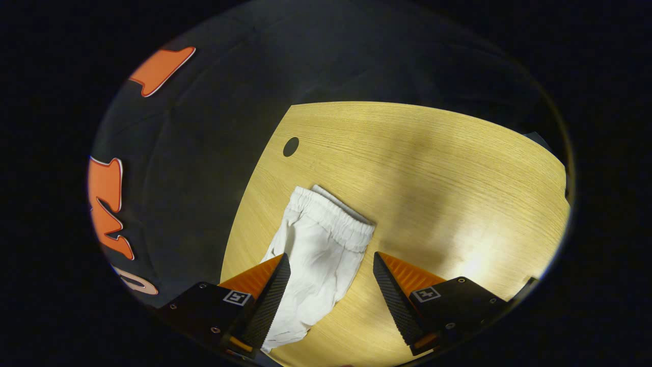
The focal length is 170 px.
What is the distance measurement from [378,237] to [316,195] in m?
0.110

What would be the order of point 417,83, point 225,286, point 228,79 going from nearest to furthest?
point 225,286 → point 228,79 → point 417,83

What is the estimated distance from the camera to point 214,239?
0.425m

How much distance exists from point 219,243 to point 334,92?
28.24 inches

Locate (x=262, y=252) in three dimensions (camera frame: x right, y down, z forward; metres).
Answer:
(-0.145, 0.166, 0.321)

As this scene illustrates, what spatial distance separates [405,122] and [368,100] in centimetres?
36.8

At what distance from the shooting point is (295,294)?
0.221 m

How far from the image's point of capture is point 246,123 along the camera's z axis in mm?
378

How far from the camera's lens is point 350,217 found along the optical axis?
208 mm

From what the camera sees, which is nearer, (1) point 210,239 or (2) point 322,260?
(2) point 322,260

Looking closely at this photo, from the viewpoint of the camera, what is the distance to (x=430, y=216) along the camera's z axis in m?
0.160

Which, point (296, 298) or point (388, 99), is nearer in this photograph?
point (296, 298)

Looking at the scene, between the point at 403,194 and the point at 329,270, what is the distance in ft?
0.499

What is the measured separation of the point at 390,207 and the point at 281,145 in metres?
0.333

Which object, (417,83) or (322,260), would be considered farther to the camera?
(417,83)

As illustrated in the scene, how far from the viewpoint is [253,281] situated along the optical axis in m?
0.088

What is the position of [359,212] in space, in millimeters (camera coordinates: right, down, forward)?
(45, 39, 217)

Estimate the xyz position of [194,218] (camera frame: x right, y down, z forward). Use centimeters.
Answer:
(-38.4, 10.3, 34.9)

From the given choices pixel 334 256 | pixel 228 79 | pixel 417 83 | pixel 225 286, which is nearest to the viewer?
pixel 225 286

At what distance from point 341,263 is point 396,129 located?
0.236 metres

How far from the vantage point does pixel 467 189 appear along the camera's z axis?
0.138 meters

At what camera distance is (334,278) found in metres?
0.191

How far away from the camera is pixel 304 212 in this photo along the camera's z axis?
24.9 cm
